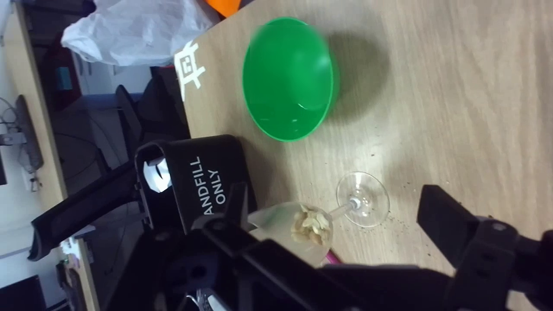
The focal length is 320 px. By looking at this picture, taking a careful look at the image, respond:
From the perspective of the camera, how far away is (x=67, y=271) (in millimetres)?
2301

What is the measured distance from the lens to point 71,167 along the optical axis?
216.3 centimetres

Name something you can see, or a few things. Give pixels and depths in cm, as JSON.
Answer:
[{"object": "wood-grain table", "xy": [453, 107], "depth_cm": 35.1}, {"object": "black bin", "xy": [231, 160], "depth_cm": 56.9}, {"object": "white plastic bag", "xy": [130, 32], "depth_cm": 74.5}, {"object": "green bowl", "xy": [290, 82], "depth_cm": 48.1}]

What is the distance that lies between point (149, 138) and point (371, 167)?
1022mm

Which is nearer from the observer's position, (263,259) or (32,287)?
(263,259)

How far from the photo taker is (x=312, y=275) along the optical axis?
83 millimetres

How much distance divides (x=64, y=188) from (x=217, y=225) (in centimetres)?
201.8

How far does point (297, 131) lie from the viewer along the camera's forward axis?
0.432 metres

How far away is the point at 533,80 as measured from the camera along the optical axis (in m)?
0.301

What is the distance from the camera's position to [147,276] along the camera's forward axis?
0.089 meters

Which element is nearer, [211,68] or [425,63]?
[425,63]

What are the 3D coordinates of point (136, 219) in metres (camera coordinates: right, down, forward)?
(-1.179, 0.521, 2.667)

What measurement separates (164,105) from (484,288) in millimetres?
1361

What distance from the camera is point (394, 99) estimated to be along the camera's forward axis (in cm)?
39.1

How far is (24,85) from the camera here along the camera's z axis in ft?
5.953

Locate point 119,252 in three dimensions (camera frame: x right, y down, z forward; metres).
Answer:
(-1.314, 0.791, 2.647)

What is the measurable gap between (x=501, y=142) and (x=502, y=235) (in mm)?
270

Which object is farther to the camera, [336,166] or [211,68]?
[211,68]
